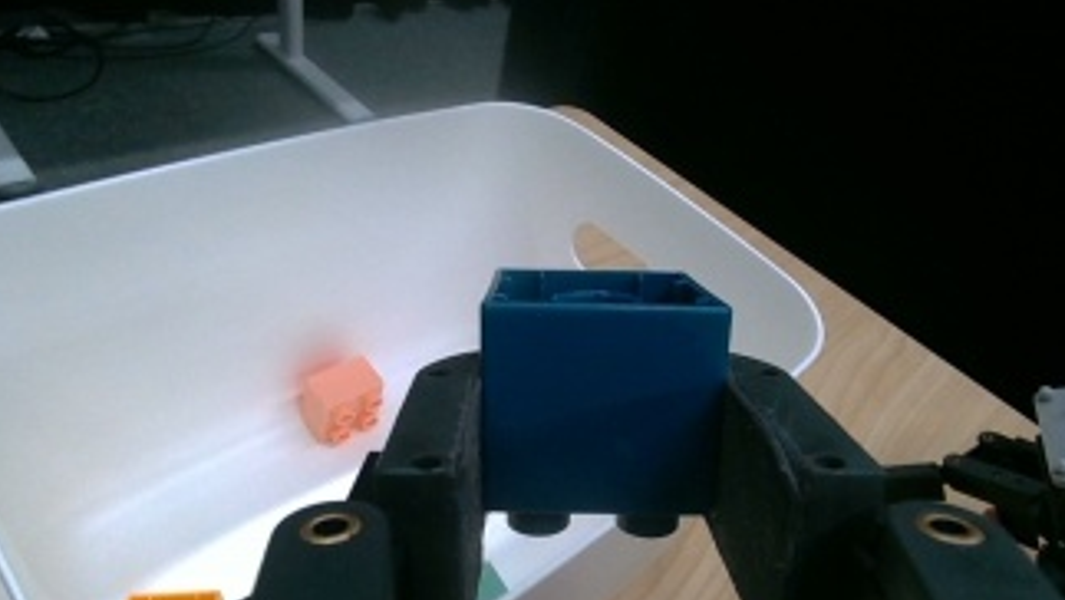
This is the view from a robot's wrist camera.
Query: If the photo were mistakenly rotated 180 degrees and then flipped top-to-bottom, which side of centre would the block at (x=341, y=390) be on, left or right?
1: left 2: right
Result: 2
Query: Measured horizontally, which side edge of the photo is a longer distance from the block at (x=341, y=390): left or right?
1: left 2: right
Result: 2
